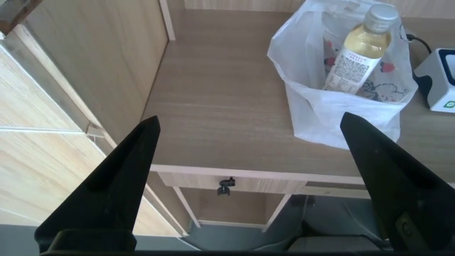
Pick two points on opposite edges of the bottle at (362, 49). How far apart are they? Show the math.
True size ≈ 5.6 cm
Edge pixels: (345, 41), (380, 58)
Apparent size = √((380 - 345)² + (58 - 41)²) = 39 px
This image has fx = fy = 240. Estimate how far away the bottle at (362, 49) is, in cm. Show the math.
Distance = focal length · true size / apparent size = 240 · 5.6 / 39 = 34.5 cm
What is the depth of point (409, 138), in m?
0.402
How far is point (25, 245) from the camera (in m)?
0.924
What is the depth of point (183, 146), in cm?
39.2
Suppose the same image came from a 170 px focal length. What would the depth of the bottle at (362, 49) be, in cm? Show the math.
Distance = focal length · true size / apparent size = 170 · 5.6 / 39 = 24.4 cm
